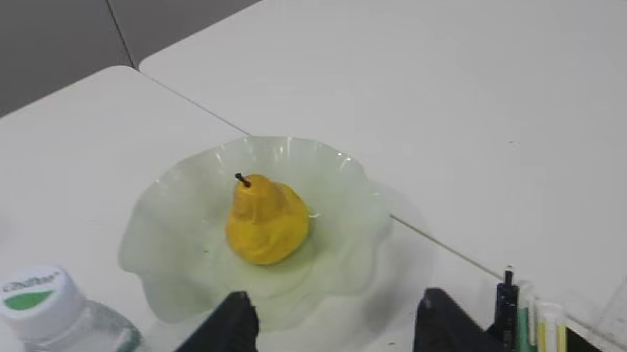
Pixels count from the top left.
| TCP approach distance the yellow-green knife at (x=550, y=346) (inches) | 4.8 |
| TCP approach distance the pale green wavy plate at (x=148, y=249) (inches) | 11.1 |
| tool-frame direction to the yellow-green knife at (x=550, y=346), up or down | down |
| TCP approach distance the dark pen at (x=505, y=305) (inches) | 5.1 |
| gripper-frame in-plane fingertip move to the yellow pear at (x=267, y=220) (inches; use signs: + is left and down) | [1.9, 4.7] |
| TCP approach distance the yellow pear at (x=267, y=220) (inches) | 11.0 |
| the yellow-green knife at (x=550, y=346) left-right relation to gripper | right |
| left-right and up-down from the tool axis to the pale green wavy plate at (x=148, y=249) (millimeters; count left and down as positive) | [150, 147] |
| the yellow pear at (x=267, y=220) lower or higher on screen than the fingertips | higher |
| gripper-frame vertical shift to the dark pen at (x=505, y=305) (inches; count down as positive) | 3.8 |
